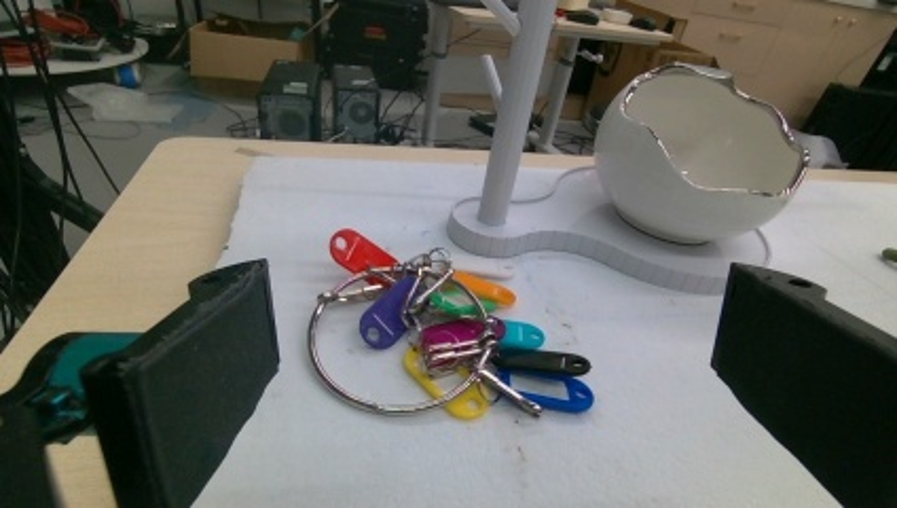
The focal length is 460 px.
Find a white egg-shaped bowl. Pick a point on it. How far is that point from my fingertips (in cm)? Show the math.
Where the fingertips would meet: pixel (487, 284), depth: about 11.4 cm
White egg-shaped bowl: pixel (701, 159), depth: about 37.1 cm
Forward = object depth - fingertip depth = 37.1 - 11.4 = 25.7 cm
Right of the fingertips: about 19.5 cm
Down from the fingertips: about -8.4 cm
Straight-line distance = sqrt(forward^2 + right^2 + down^2) = sqrt(25.7^2 + 19.5^2 + (-8.4)^2) = 33.3 cm
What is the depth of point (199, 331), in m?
0.06
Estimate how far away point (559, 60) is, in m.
1.98
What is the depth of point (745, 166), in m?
0.34
